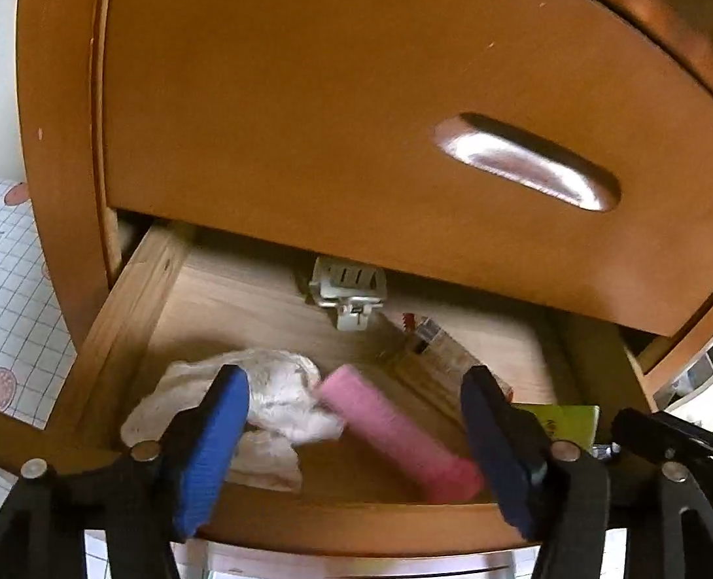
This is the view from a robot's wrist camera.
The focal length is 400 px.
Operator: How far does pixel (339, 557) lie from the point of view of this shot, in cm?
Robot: The depth is 10.1 cm.
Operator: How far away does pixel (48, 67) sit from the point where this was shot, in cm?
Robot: Around 11.2 cm.
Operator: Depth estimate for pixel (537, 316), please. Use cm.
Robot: It's about 38.1 cm away.
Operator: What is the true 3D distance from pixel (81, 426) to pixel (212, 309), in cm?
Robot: 14.9 cm or so.
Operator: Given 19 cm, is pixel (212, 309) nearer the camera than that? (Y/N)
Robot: N
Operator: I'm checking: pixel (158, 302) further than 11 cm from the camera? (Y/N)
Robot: Y
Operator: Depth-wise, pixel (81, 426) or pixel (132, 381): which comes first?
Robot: Pixel (81, 426).
